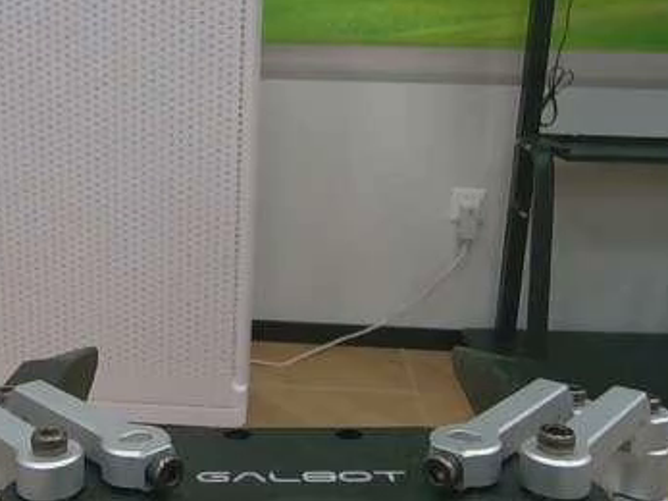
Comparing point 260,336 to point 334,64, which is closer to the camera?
point 334,64

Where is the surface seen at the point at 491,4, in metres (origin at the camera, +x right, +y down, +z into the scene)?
(0.361, -0.566, 1.758)

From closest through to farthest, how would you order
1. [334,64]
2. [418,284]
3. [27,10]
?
[27,10], [334,64], [418,284]

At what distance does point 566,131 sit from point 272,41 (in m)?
0.737

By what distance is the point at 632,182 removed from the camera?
1.909 m

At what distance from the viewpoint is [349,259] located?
1950 millimetres

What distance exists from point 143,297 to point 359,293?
2.360ft

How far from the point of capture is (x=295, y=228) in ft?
6.286

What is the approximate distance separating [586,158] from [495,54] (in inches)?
13.99

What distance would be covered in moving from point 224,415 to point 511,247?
782 mm

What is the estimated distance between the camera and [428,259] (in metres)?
1.959

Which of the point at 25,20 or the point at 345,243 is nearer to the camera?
the point at 25,20

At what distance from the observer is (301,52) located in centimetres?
177.1

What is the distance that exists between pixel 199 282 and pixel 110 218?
0.200 metres

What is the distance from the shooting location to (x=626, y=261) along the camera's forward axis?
198.5 centimetres

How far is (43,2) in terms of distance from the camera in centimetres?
120.5

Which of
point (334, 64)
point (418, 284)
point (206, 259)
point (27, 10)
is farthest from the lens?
point (418, 284)

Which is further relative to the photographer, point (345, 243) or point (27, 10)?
point (345, 243)

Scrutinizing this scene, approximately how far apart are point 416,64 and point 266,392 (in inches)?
33.00

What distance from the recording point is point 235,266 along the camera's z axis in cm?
138.8

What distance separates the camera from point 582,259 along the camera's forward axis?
1.977 m

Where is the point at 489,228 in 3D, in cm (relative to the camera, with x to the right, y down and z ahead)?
(38.0, -5.8, 193.7)

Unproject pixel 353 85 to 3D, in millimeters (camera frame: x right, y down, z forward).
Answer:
(44, -393, 1803)
